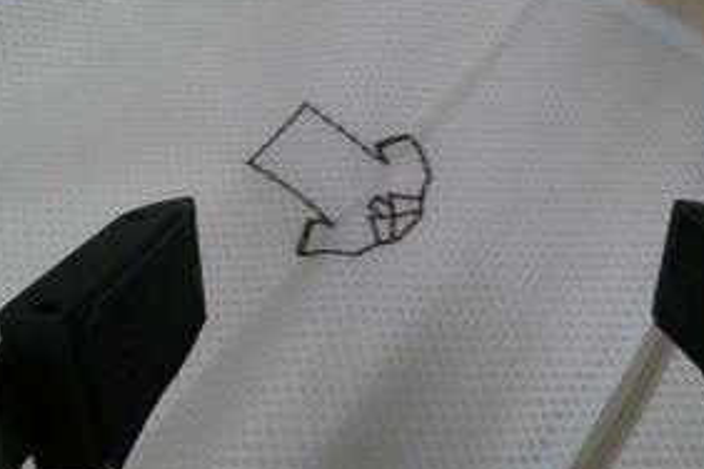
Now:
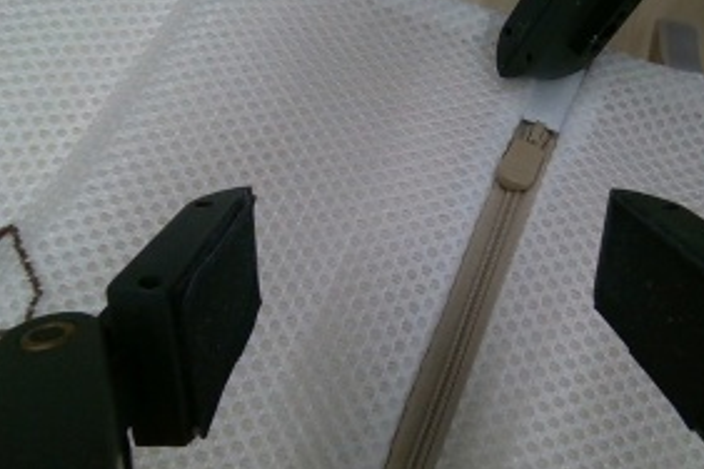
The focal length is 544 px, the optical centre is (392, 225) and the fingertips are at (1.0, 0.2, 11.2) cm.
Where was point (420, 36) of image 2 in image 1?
[686, 63]
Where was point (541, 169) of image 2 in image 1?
out of view
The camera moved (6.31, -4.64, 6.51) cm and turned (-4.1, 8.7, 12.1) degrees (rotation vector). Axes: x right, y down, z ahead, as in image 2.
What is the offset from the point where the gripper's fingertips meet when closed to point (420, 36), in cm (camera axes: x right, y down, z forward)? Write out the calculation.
In image 1: (686, 63)
Lens distortion: small
Without the rotation = (686, 63) rotated by (4.1, -8.7, -12.1) degrees = (552, -17)
Shift in x = 552 - 420 = 132 px
Pixels from centre = 552 - 392 = 160 px
Depth = (focal length × move right - pixels from centre × move ahead) / shift = (544 × 6.31 - 160 × 6.51) / 132 = (3432.64 - 1041.6) / 132 = 2391.04 / 132 = 18.1 cm
Right of the camera = (x - centre x) × depth / focal length = (420 - 392) × 18.1 / 544 = 0.9 cm
Down from the camera = (y - centre y) × depth / focal length = (36 - 225) × 18.1 / 544 = -6.3 cm
From the fingertips = (right, down, depth) - fingertips = (0.9, -6.3, 18.1) - (1.0, 0.2, 11.2) = (-0.1, -6.5, 6.9) cm
Would the fingertips close on that exact spot? no
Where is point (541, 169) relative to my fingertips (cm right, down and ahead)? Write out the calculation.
In image 1: out of view, so can't triangulate
Estimated depth ≈ 16.2 cm
Right of the camera = (x - centre x) × depth / focal length = (541 - 392) × 16.2 / 544 = 4.4 cm
Down from the camera = (y - centre y) × depth / focal length = (169 - 225) × 16.2 / 544 = -1.7 cm
From the fingertips = (right, down, depth) - fingertips = (4.4, -1.7, 16.2) - (1.0, 0.2, 11.2) = (3.4, -1.9, 5.0) cm
Would the fingertips close on that exact spot? no
